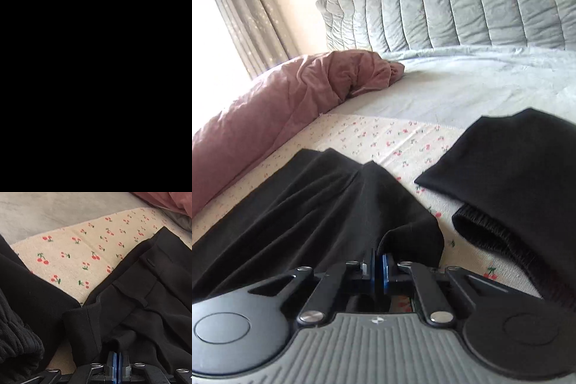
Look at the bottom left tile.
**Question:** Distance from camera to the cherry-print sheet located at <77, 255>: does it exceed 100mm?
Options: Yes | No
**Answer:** Yes

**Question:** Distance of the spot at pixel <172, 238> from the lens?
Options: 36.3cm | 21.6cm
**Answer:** 36.3cm

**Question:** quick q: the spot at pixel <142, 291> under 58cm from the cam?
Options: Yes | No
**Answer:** Yes

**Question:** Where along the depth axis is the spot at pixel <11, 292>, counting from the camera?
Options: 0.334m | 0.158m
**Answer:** 0.158m

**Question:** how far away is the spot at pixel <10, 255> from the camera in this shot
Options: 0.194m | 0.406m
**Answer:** 0.194m

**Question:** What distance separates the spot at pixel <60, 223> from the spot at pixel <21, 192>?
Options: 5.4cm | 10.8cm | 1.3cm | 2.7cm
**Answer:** 10.8cm

